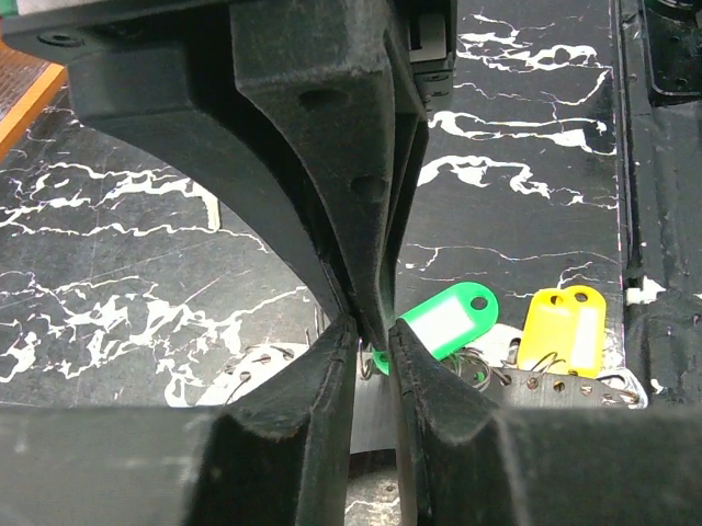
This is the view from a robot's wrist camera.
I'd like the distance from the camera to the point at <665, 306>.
~0.209 metres
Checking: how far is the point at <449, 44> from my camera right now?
~0.112 metres
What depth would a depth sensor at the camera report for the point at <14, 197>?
~0.366 metres
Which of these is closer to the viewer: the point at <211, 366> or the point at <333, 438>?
The point at <333, 438>
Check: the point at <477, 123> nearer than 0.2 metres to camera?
Nope
